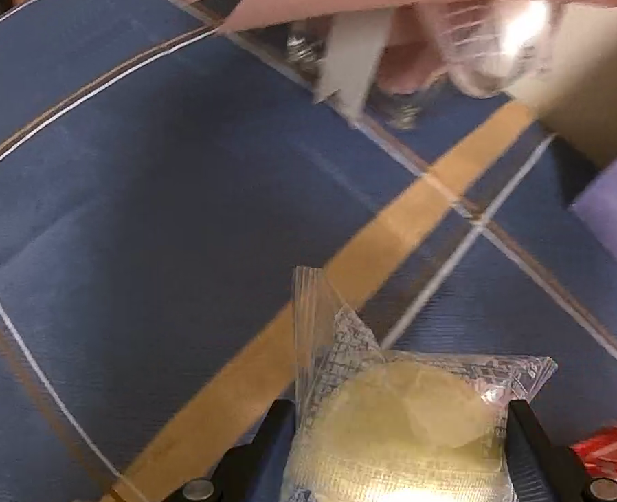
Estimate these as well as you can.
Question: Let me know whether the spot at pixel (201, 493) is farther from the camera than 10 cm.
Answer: Nope.

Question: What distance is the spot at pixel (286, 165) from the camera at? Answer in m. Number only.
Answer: 0.231

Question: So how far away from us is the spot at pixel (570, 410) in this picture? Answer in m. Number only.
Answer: 0.184

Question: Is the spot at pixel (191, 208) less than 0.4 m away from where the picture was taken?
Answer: Yep.

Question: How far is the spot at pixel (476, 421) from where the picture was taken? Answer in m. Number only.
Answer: 0.097

